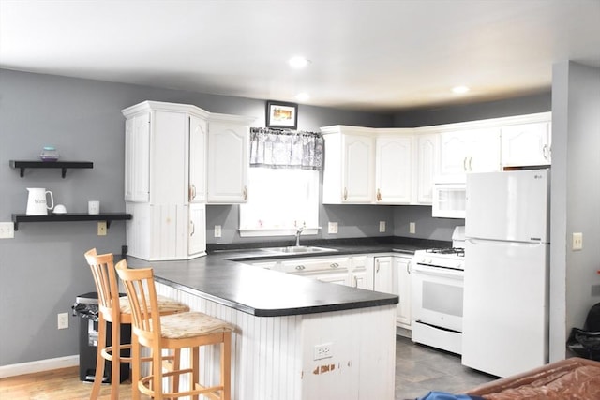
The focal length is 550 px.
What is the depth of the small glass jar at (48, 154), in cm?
430.9
